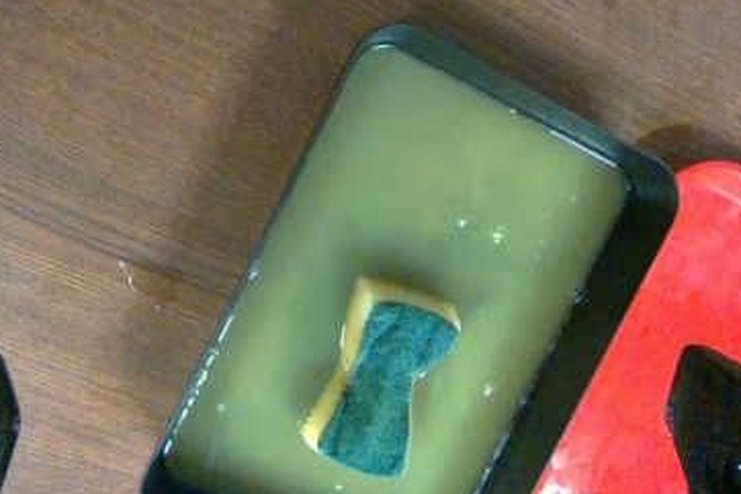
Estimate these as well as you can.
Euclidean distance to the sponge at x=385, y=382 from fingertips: 26 cm
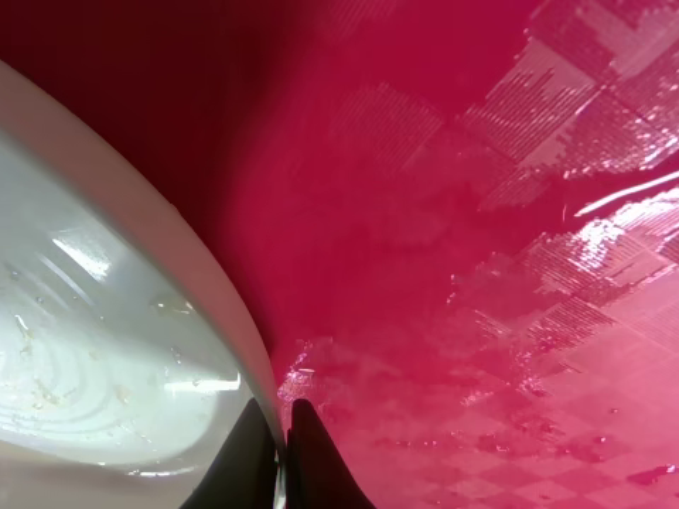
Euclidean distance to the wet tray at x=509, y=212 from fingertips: 6 cm
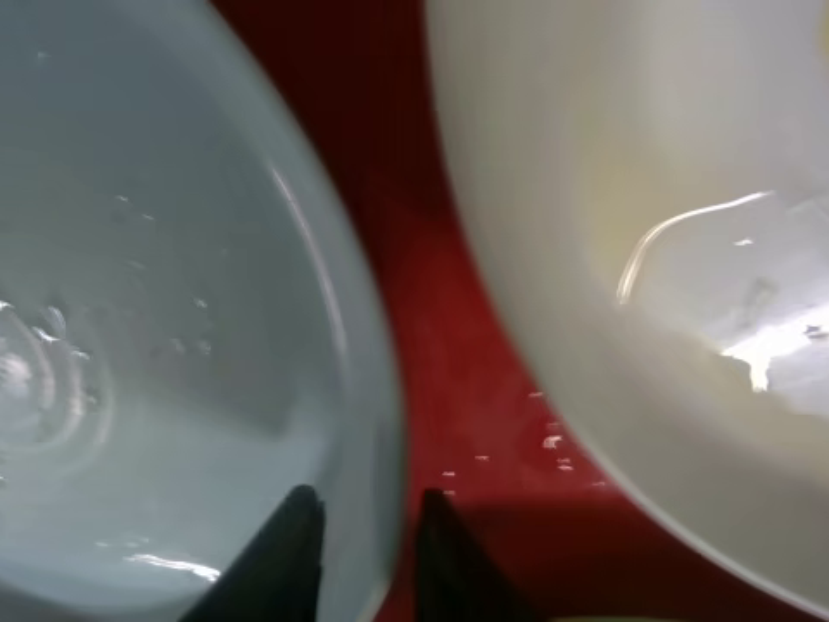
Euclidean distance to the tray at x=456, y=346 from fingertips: 3 cm
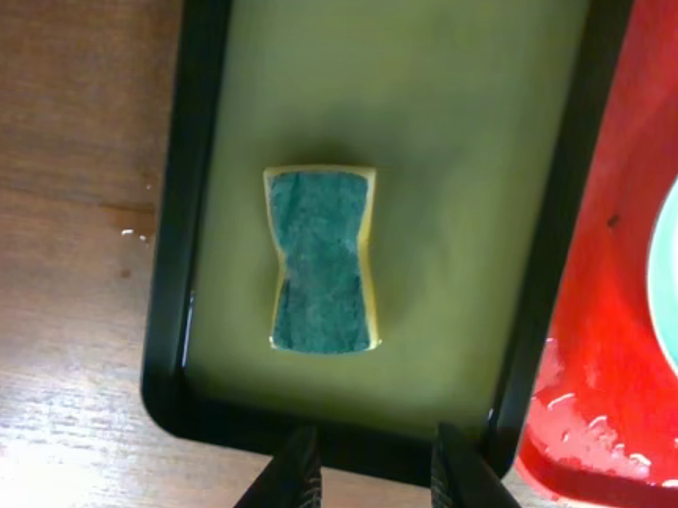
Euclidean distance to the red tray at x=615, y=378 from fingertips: 22 cm
